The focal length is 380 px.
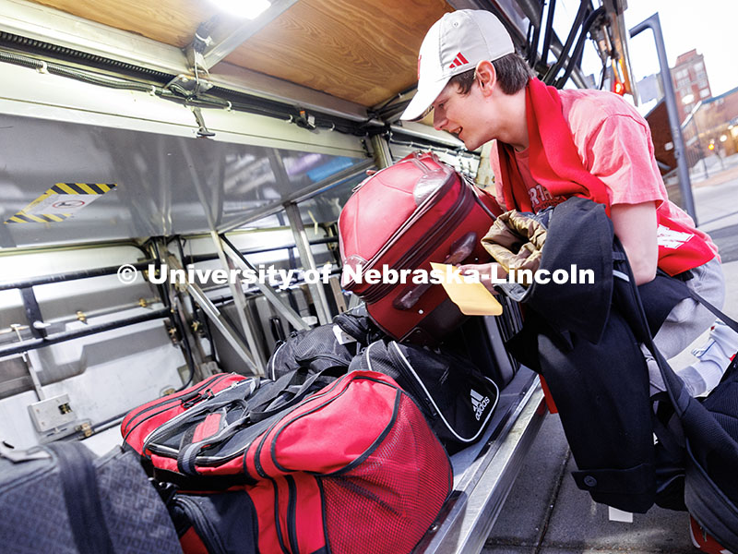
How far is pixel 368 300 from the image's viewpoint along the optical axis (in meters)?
1.28

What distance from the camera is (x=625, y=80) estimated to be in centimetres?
380

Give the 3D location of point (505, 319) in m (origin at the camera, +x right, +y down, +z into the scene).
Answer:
(0.63, 0.20, 1.78)

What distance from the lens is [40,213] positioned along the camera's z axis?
6.69 ft

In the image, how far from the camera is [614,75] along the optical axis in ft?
13.0

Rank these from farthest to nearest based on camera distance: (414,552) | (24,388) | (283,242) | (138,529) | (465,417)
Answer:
(283,242)
(24,388)
(465,417)
(414,552)
(138,529)

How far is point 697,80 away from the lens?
26.3 metres

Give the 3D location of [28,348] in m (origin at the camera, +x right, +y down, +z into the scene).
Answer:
(-2.46, 0.52, 2.64)

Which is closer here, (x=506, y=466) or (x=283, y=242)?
(x=506, y=466)

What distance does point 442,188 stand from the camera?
118 centimetres

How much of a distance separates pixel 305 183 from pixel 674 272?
2.29m

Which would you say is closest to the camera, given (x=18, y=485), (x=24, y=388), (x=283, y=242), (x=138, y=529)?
(x=18, y=485)

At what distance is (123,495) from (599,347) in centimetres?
104

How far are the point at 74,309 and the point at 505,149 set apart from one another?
3.41 meters

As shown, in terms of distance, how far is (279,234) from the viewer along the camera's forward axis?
4.83m

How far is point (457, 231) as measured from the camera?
3.92 ft

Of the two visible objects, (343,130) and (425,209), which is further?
(343,130)

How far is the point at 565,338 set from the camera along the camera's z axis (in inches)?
38.3

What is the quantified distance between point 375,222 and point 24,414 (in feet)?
10.2

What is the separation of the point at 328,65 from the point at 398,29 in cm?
37

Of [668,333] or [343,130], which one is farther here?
[343,130]

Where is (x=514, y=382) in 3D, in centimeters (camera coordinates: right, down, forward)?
(65, 47, 172)

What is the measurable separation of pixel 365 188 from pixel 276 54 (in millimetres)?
831
